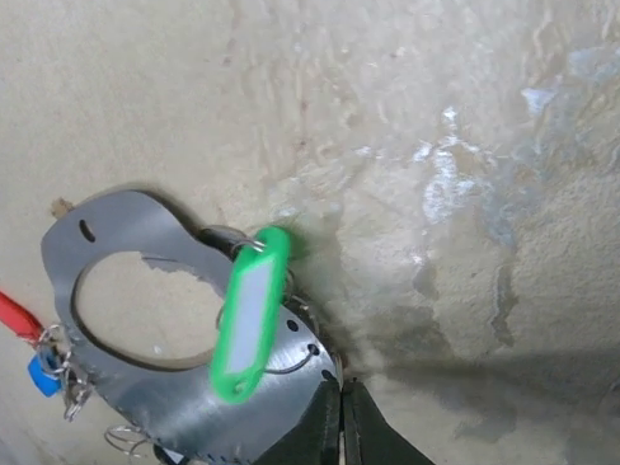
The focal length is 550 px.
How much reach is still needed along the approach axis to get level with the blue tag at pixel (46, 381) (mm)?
83 mm

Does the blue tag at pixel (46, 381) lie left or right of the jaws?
Left

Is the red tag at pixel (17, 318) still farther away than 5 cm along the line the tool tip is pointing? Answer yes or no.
Yes

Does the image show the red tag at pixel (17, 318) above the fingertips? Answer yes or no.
Yes

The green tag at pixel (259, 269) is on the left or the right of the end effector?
Left

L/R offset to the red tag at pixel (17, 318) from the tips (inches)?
7 in left

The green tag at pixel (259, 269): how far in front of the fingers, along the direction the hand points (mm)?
20 mm

